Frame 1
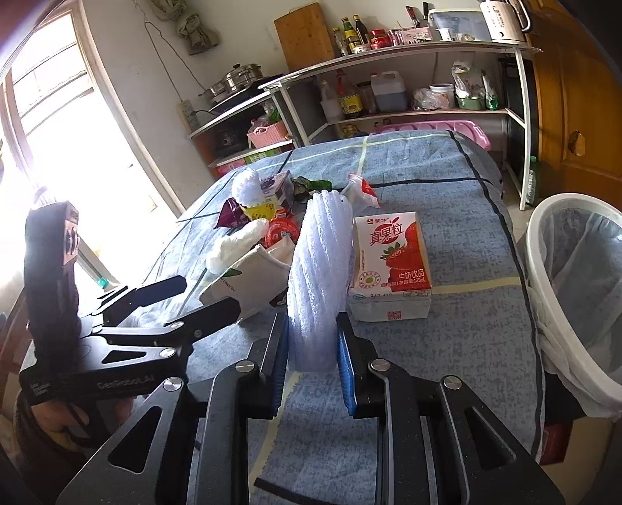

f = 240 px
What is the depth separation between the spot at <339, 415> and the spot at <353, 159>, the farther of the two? 9.8 inches
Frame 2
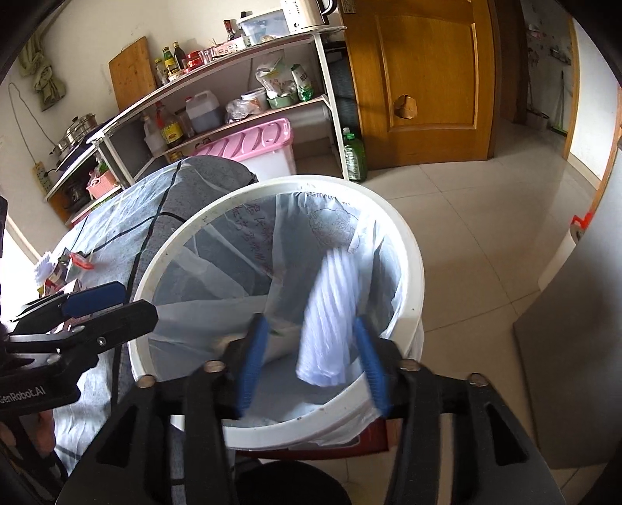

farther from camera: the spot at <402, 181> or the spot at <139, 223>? The spot at <402, 181>
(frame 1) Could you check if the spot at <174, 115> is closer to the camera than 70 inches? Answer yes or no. Yes
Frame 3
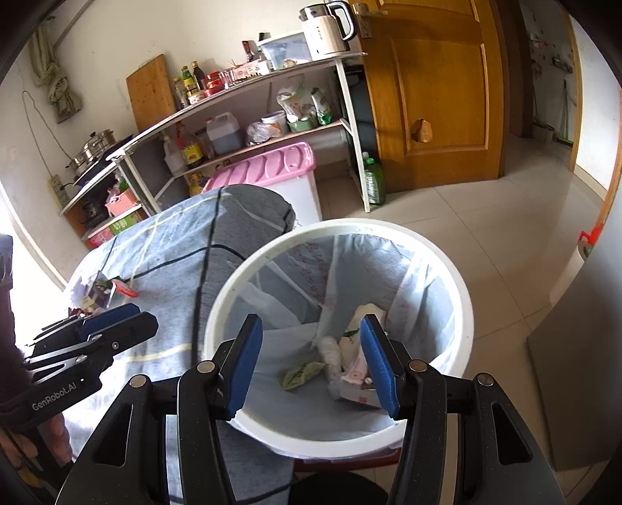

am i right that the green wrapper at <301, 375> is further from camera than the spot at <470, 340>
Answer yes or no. Yes
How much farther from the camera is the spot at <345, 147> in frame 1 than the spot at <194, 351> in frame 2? 7.9 inches
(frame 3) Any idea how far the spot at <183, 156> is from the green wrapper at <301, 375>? 50.9 inches
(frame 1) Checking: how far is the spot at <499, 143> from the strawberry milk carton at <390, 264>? 54.7 inches
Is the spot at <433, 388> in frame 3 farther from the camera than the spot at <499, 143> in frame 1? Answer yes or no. No
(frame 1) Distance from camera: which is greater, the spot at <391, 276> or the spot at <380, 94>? The spot at <380, 94>
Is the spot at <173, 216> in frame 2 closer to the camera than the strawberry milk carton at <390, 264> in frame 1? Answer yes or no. No
